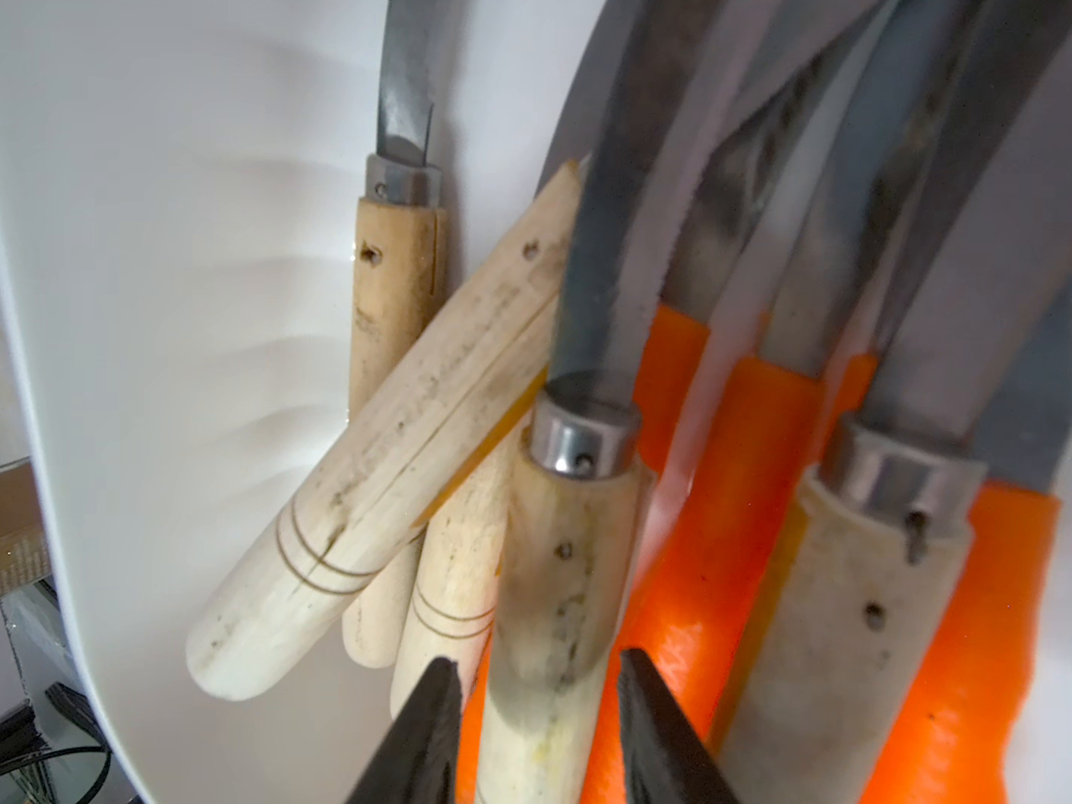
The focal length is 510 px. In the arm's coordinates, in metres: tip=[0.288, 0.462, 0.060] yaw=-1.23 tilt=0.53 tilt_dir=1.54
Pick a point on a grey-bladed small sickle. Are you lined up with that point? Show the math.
Grey-bladed small sickle: pixel (407, 54)
Going straight down, the gripper lands at: (542, 686)
Gap right in the picture ≈ -0.047 m
Gap up in the picture ≈ 0.110 m
Picture right, in the arm's axes = (cos(yaw), sin(yaw)) = (cos(-1.23), sin(-1.23)) = (0.334, -0.942)
Picture up, in the arm's axes = (-sin(yaw), cos(yaw)) = (0.942, 0.334)
Move = gap right × picture right + gap up × picture up = -0.047 × (0.334, -0.942) + 0.110 × (0.942, 0.334) = (0.088, 0.081) m
Goal = tip + move = (0.288, 0.462) + (0.088, 0.081) = (0.376, 0.543) m
Length of the move = √(0.088² + 0.081²) = 0.120 m
Lined up (within 0.02 m)? 0.120 ≥ 0.02, so no
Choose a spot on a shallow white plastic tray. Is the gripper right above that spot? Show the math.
Shallow white plastic tray: pixel (169, 85)
Going straight down, the gripper lands at: (542, 686)
Gap right in the picture ≈ -0.075 m
Gap up in the picture ≈ 0.100 m
Picture right, in the arm's axes = (cos(yaw), sin(yaw)) = (cos(-1.23), sin(-1.23)) = (0.334, -0.942)
Picture up, in the arm's axes = (-sin(yaw), cos(yaw)) = (0.942, 0.334)
Move = gap right × picture right + gap up × picture up = -0.075 × (0.334, -0.942) + 0.100 × (0.942, 0.334) = (0.069, 0.104) m
Goal = tip + move = (0.288, 0.462) + (0.069, 0.104) = (0.357, 0.566) m
Length of the move = √(0.069² + 0.104²) = 0.125 m
Lined up (within 0.02 m)? 0.125 ≥ 0.02, so no
